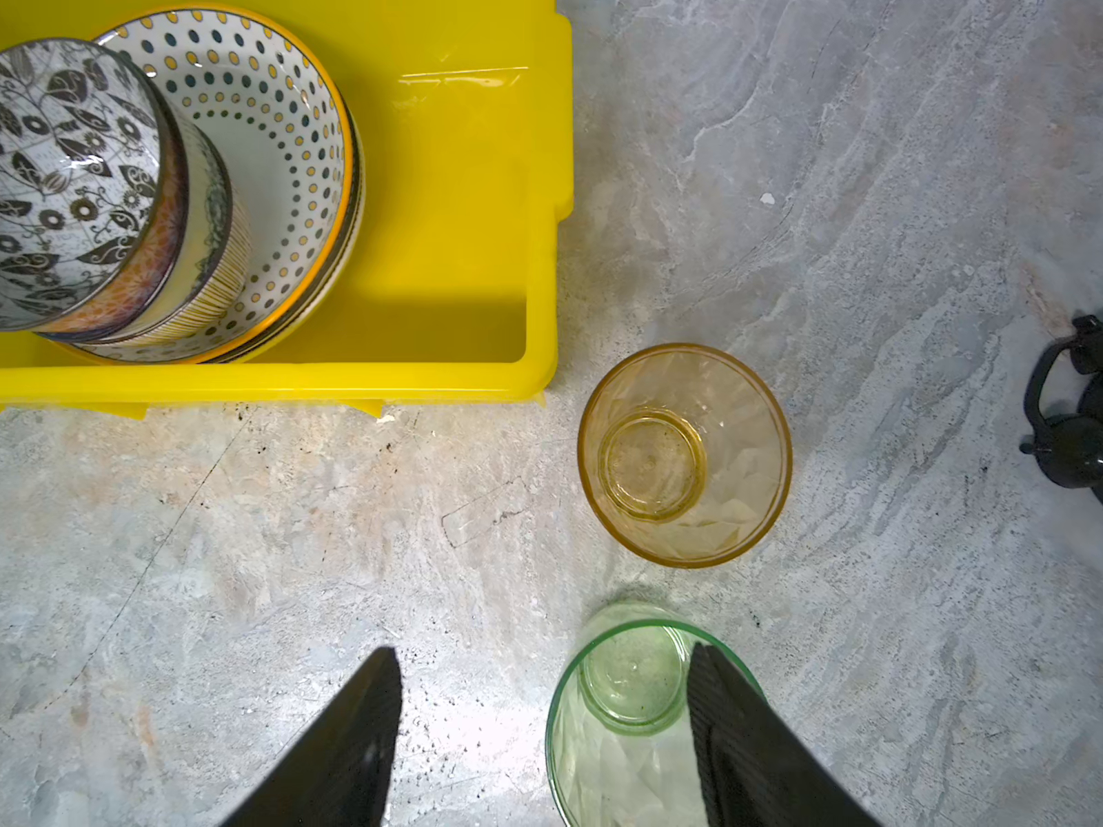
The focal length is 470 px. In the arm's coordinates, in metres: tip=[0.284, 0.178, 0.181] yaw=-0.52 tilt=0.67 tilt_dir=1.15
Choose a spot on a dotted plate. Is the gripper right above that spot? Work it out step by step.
Dotted plate: at (227, 67)
Going straight down, the gripper lands at: (562, 565)
Gap right in the image ≈ -0.200 m
Gap up in the image ≈ 0.281 m
Image right, in the arm's axes = (cos(yaw), sin(yaw)) = (cos(-0.52), sin(-0.52)) = (0.868, -0.497)
Image up, in the arm's axes = (-sin(yaw), cos(yaw)) = (0.497, 0.868)
Move = gap right × image right + gap up × image up = -0.200 × (0.868, -0.497) + 0.281 × (0.497, 0.868) = (-0.034, 0.343) m
Goal = tip + move = (0.284, 0.178) + (-0.034, 0.343) = (0.250, 0.521) m
Distance to move = √((-0.034)² + 0.343²) = 0.345 m
Lined up (within 0.02 m)? 0.345 ≥ 0.02, so no
